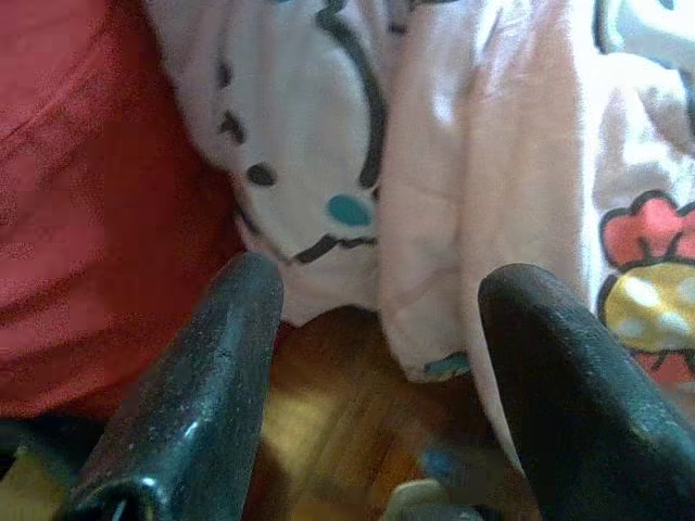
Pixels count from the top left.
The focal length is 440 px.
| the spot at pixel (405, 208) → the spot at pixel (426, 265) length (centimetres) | 4 |
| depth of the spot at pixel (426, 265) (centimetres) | 25 |
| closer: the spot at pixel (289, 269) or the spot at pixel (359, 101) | spot at pixel (359, 101) |
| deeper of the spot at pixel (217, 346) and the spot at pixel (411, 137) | spot at pixel (411, 137) |
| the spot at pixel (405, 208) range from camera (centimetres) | 23 |
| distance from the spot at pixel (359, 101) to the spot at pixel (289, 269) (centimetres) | 15 |
